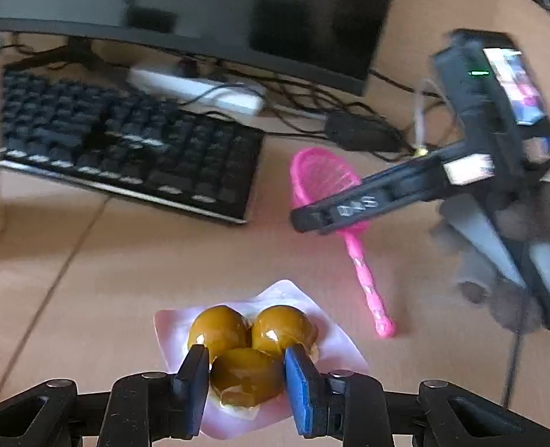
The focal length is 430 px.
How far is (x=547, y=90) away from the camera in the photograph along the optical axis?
0.588 metres

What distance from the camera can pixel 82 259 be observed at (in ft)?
0.939

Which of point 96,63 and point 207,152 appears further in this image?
point 96,63

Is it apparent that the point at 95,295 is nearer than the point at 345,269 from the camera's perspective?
Yes

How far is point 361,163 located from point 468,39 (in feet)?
1.224

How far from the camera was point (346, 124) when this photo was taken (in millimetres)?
557

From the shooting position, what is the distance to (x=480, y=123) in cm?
18.0

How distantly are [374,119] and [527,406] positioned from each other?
429mm

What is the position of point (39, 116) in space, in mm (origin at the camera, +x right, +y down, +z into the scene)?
(-220, -105, 358)

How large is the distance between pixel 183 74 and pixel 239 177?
26.2 centimetres

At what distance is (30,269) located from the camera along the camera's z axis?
264mm

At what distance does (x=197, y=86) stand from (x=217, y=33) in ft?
0.393

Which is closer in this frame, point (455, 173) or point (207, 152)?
point (455, 173)

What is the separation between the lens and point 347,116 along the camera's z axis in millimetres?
575

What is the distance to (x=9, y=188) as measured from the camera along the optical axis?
12.66 inches

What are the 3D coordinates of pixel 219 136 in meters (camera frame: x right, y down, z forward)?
(-0.051, -0.082, 0.396)

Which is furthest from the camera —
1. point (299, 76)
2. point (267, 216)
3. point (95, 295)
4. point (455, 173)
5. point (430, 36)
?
point (430, 36)

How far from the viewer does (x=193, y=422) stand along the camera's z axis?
3.85 inches

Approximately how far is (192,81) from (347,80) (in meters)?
0.209

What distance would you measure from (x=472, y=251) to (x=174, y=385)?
0.662ft

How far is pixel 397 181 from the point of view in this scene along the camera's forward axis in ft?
0.735

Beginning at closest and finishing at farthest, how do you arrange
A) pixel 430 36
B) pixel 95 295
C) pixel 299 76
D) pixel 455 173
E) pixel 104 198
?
pixel 455 173
pixel 95 295
pixel 104 198
pixel 299 76
pixel 430 36

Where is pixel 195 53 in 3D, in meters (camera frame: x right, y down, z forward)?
(-0.086, -0.190, 0.449)
